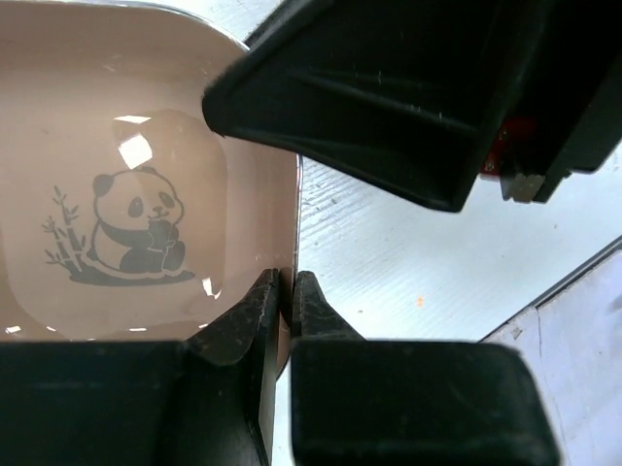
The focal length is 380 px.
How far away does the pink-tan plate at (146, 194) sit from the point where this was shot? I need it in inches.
Approximately 6.4in
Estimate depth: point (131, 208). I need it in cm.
Approximately 16.1cm
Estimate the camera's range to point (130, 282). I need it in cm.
Approximately 16.6cm
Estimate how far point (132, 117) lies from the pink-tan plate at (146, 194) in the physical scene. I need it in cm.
Approximately 3.2cm
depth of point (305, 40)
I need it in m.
Approximately 0.086m
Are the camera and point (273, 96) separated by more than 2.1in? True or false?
True
